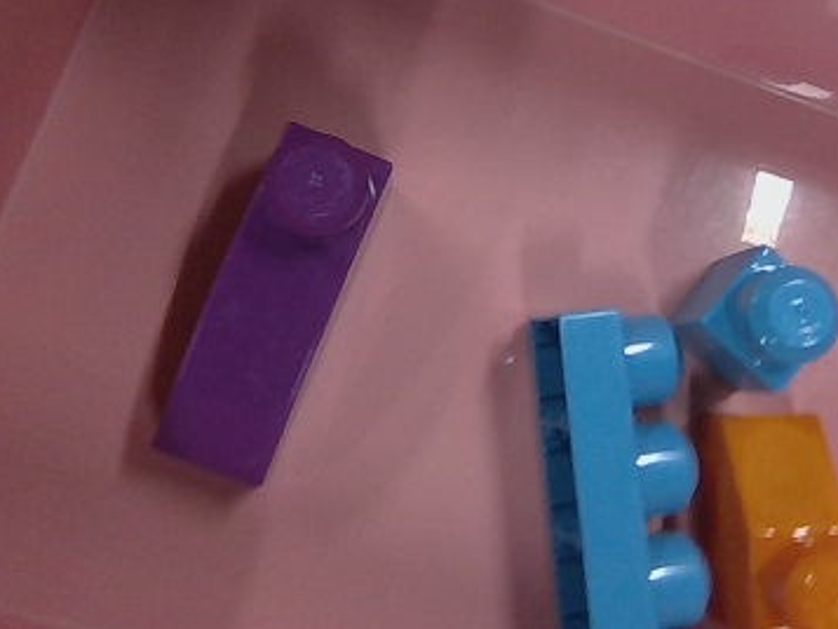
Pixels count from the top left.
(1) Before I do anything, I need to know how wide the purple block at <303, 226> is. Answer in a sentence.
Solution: The purple block at <303, 226> is roughly 0.032m across.
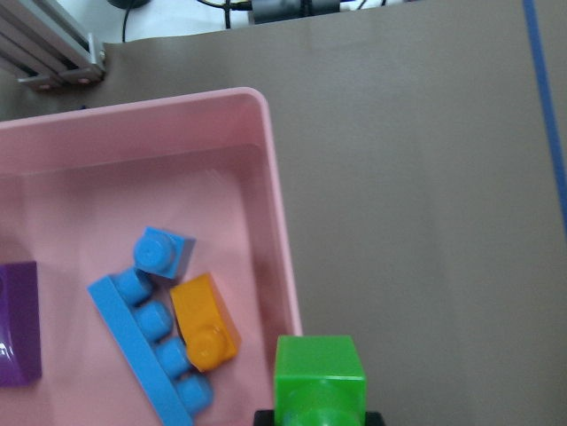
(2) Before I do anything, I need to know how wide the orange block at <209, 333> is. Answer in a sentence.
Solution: The orange block at <209, 333> is roughly 0.038m across.
